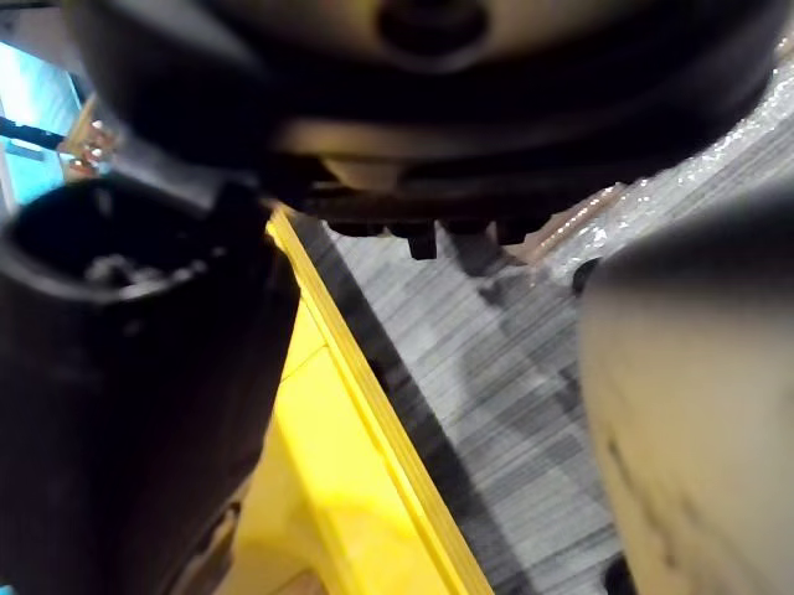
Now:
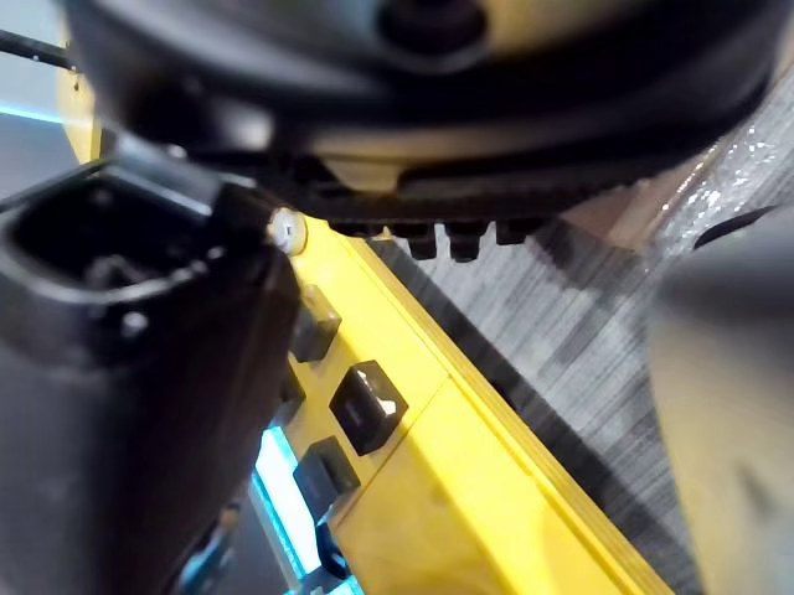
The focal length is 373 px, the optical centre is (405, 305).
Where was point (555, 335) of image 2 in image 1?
[442, 326]
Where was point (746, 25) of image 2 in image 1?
on the gripper
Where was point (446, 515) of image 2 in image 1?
[293, 484]
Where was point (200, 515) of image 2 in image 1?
on the gripper
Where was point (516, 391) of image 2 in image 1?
[393, 373]
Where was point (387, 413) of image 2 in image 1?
hidden
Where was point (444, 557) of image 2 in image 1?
[282, 525]
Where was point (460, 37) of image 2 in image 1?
on the gripper
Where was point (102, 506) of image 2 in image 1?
on the gripper
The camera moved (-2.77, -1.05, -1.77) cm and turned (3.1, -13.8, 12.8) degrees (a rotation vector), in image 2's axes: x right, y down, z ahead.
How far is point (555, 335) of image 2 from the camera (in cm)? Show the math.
Same point in image 1: (442, 326)
Lens distortion: small
Corrected for the turn = (442, 326) rotated by (-3.1, 13.8, -12.8) degrees = (543, 328)
Disparity in x = 543 - 555 = -12 px
Pixels from centre = 543 - 405 = 138 px
Depth = (focal length * move right - pixels from centre * move ahead) / disparity = (373 * (-2.77) - 138 * (-1.77)) / (-12) = (-1033.21 - (-244.26)) / (-12) = -788.95 / (-12) = 65.7 cm
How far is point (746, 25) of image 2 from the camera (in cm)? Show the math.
Same point in image 1: it moves with the camera, so can't triangulate
Depth by eye: about 4.0 cm
